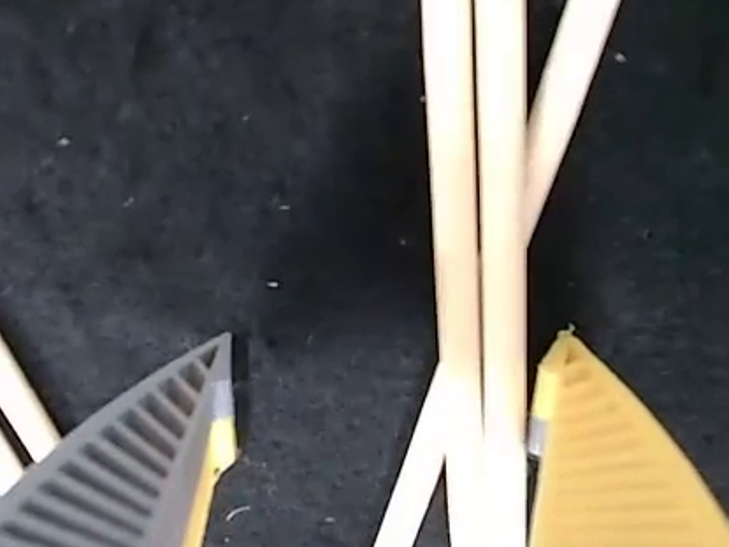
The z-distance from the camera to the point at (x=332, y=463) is 5.7 inches.
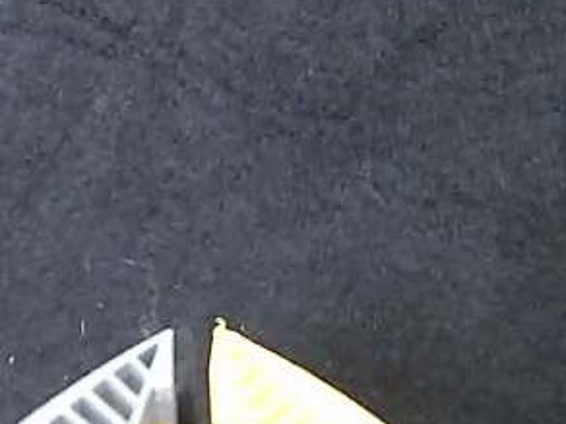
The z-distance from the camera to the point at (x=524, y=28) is 8.0 inches.
